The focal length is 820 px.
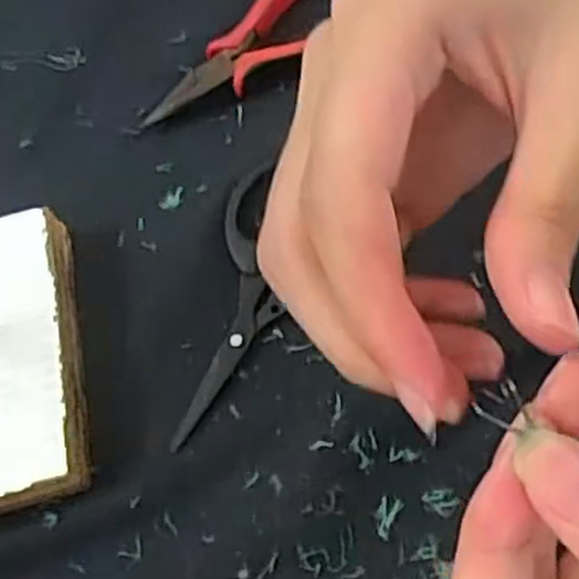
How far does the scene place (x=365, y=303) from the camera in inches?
5.78

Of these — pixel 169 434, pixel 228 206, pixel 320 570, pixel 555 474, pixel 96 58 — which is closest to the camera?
pixel 555 474

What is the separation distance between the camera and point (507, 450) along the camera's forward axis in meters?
0.137

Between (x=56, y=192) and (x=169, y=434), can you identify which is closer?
(x=169, y=434)

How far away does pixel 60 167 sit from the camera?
0.335 meters

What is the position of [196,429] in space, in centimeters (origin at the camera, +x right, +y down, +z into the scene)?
(-3.1, 4.7, 27.9)

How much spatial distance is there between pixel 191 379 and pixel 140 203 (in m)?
0.078

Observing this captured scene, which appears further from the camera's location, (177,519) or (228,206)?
(228,206)

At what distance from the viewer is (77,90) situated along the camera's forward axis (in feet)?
1.149

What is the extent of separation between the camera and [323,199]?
0.151 metres

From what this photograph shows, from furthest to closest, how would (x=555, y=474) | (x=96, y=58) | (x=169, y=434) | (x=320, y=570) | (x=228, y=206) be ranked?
(x=96, y=58) → (x=228, y=206) → (x=169, y=434) → (x=320, y=570) → (x=555, y=474)

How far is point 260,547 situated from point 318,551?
19mm

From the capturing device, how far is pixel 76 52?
0.356 m

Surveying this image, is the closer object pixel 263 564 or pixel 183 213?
pixel 263 564

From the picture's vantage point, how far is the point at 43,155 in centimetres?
34.0

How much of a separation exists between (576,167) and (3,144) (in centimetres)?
25.6

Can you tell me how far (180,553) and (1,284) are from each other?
11.1 centimetres

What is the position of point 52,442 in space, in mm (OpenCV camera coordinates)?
(-74, 49, 269)

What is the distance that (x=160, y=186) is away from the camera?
32.7cm

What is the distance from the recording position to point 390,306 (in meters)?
0.146

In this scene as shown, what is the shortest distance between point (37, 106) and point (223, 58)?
0.080m

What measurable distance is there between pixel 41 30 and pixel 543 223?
0.913 feet

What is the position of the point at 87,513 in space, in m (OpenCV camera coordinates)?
(-0.064, 0.072, 0.270)
